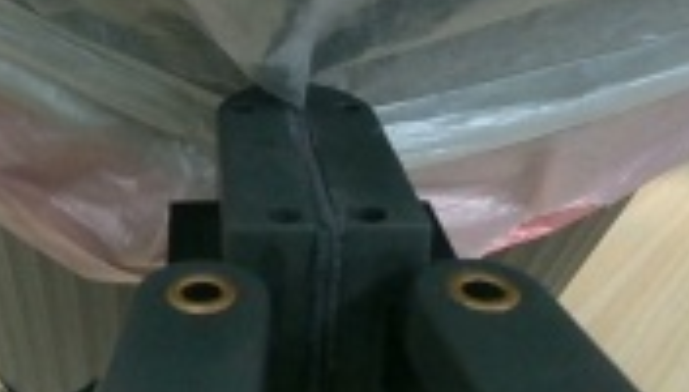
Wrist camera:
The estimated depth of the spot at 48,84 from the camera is 4.5 inches.
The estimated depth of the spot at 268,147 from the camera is 3.7 inches.
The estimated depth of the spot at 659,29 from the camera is 5.5 inches.
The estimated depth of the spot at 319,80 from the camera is 4.7 inches.
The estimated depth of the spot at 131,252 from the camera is 5.3 inches.
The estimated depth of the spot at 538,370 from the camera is 2.6 inches.
